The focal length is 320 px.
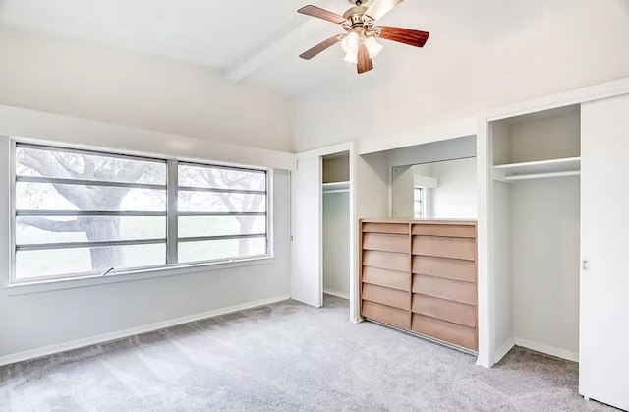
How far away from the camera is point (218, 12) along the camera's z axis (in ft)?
9.55

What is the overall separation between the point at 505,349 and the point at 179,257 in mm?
3672

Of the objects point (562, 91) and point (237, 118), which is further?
point (237, 118)

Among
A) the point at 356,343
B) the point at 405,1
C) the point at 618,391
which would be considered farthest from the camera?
the point at 356,343

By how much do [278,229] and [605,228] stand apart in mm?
3638

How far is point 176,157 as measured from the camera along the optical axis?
150 inches

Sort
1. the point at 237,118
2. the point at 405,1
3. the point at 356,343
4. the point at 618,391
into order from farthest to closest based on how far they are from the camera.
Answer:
the point at 237,118 > the point at 356,343 > the point at 405,1 > the point at 618,391

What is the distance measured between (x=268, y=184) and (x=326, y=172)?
997 millimetres

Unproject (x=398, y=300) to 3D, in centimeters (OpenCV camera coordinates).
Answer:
(91, 103, 348)

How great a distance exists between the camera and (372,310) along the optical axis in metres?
3.75

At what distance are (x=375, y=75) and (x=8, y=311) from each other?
14.2 ft

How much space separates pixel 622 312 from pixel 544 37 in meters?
2.10

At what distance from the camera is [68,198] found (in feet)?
10.5

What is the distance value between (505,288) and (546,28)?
227 centimetres

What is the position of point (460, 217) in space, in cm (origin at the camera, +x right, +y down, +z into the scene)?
(157, 13, 345)

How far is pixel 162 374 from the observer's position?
265 cm

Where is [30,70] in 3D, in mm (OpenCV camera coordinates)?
(-2670, -1277, 3012)

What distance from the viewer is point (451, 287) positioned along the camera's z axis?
305cm

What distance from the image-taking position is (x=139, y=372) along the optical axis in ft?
8.79

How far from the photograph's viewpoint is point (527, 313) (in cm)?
313

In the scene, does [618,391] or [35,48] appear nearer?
[618,391]

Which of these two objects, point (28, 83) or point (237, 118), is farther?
point (237, 118)

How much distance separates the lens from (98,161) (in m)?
3.40
